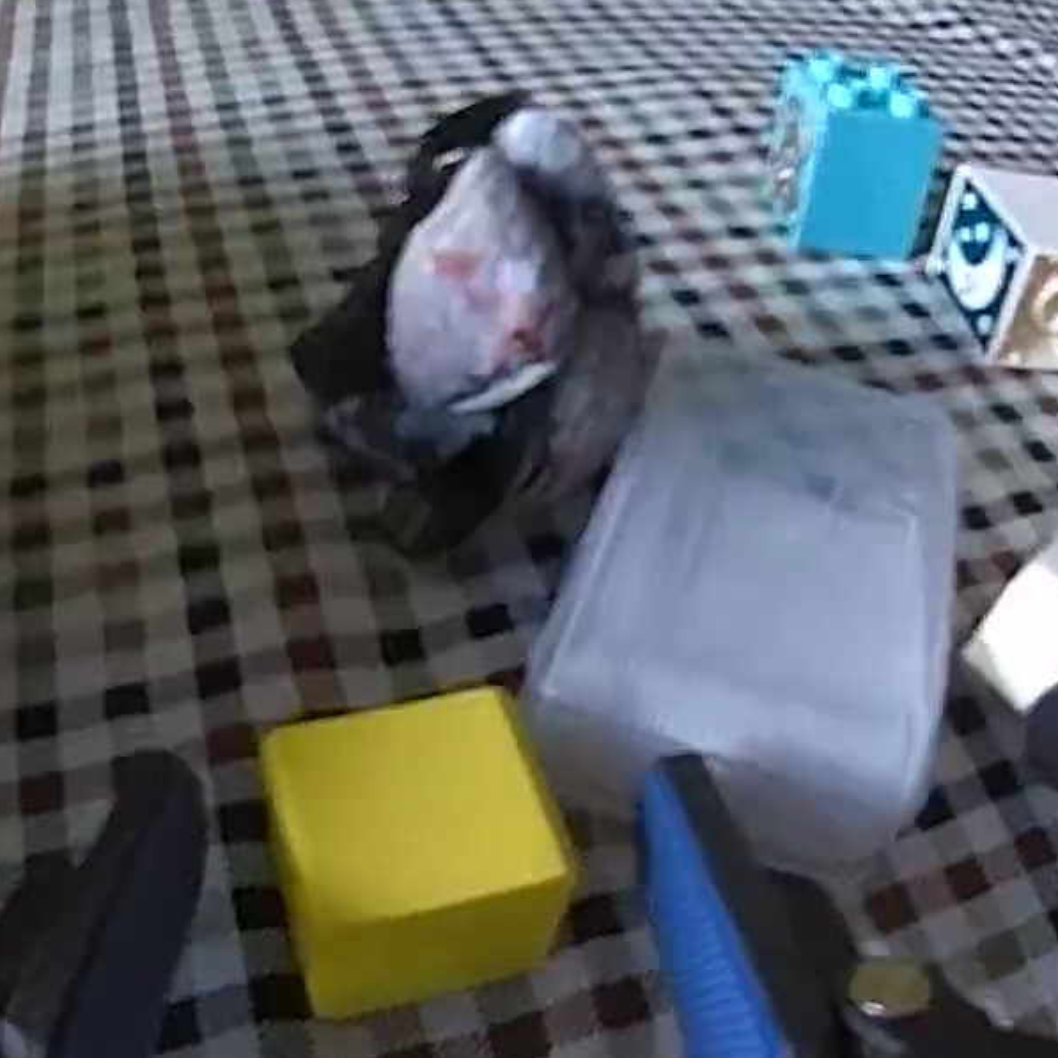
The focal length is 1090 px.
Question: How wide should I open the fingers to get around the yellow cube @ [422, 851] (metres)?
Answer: 0.030

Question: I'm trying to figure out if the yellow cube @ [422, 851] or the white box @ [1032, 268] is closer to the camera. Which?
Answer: yellow cube

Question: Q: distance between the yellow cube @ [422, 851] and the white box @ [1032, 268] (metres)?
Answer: 0.180

